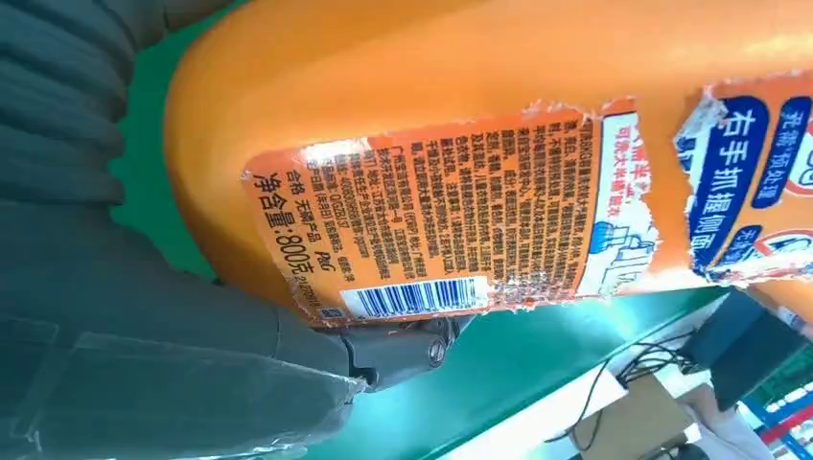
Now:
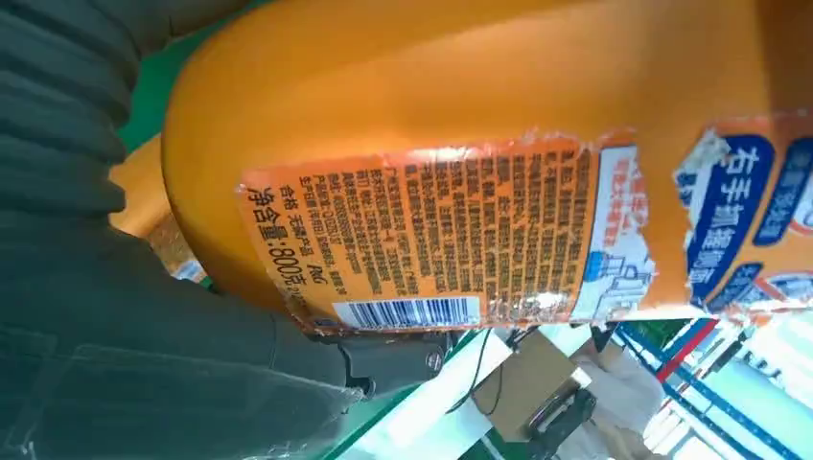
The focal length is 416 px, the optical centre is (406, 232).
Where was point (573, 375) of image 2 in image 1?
[685, 430]
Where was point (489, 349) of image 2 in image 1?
[601, 386]
